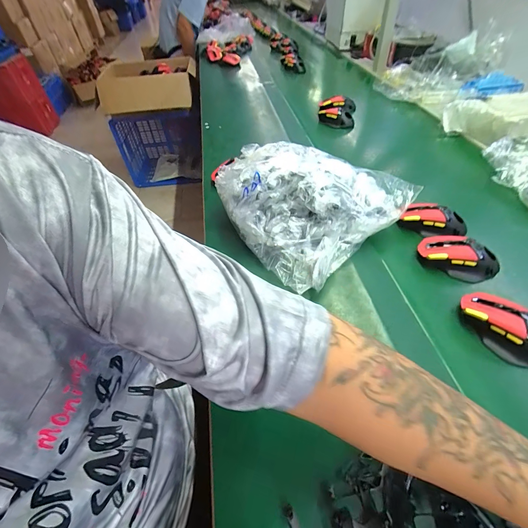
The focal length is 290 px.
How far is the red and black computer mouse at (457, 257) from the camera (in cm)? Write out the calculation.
Edges: (419, 242), (498, 272)
Actual size ≈ 13.7 cm
Size in pixels = √((498 - 419)² + (272 - 242)²) = 85 px
Distance from the camera = focal length × actual size / size in pixels = 290 × 13.7 / 85 = 46.7 cm
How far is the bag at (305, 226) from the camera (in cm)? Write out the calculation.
Edges: (284, 286), (402, 179)
Actual size ≈ 30.1 cm
Size in pixels = √((402 - 284)² + (286 - 179)²) = 159 px
Distance from the camera = focal length × actual size / size in pixels = 290 × 30.1 / 159 = 54.9 cm
